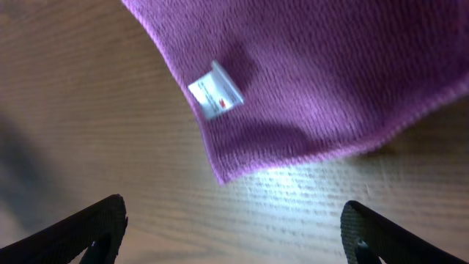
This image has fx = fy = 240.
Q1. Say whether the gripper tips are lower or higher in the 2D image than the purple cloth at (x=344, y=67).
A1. lower

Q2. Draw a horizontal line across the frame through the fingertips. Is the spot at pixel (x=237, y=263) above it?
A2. no

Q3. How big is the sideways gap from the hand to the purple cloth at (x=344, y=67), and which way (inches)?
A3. right: 1.8 inches

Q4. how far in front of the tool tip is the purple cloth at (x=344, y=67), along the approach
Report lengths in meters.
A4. 0.024 meters

